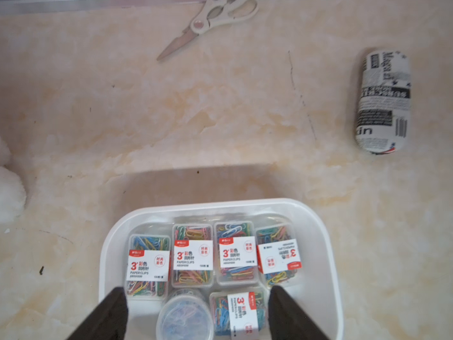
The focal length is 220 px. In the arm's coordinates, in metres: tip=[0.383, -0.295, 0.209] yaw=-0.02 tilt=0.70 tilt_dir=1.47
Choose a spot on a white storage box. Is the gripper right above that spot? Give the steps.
White storage box: pixel (313, 287)
Spot straight below the gripper: (186, 254)
Gap right in the image ≈ 0.152 m
Gap up in the image ≈ -0.037 m
Image right, in the arm's axes = (cos(yaw), sin(yaw)) = (cos(-0.02), sin(-0.02)) = (1.000, -0.020)
Image up, in the arm's axes = (-sin(yaw), cos(yaw)) = (0.020, 1.000)
Move = gap right × image right + gap up × image up = 0.152 × (1.000, -0.020) + (-0.037) × (0.020, 1.000) = (0.151, -0.040) m
Target = tip + move = (0.383, -0.295) + (0.151, -0.040) = (0.534, -0.335) m
Distance to move = √(0.151² + (-0.040)²) = 0.156 m
Lined up (within 0.02 m)? 0.156 ≥ 0.02, so no
